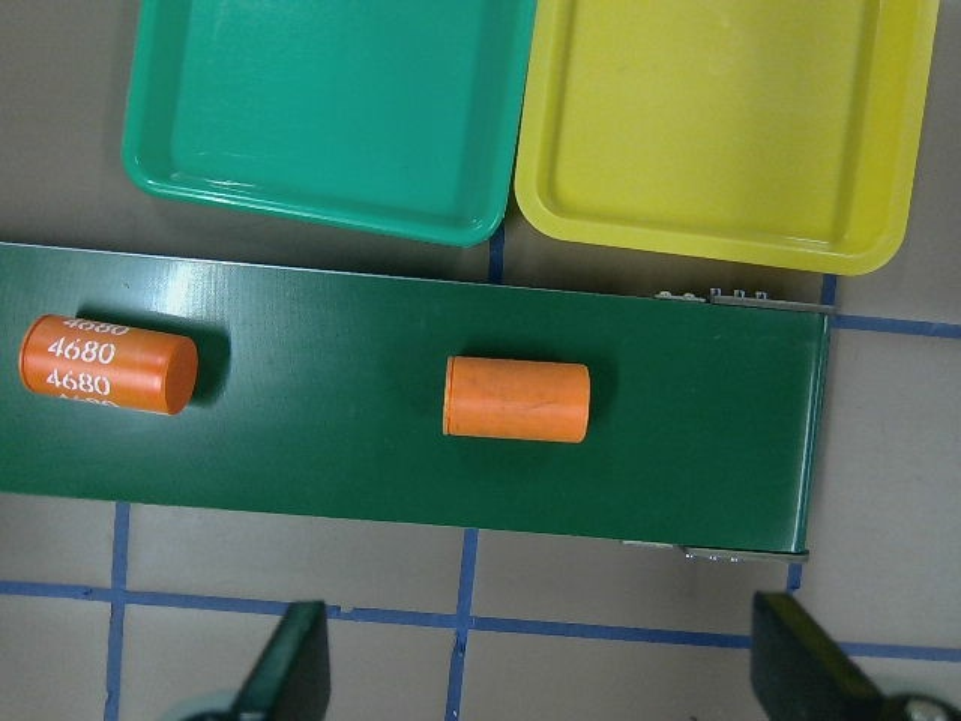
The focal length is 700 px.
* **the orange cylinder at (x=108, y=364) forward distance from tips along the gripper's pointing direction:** 23.6 centimeters
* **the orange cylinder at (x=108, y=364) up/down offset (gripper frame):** 3.0 centimeters up
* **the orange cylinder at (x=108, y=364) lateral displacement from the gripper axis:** 22.3 centimeters to the left
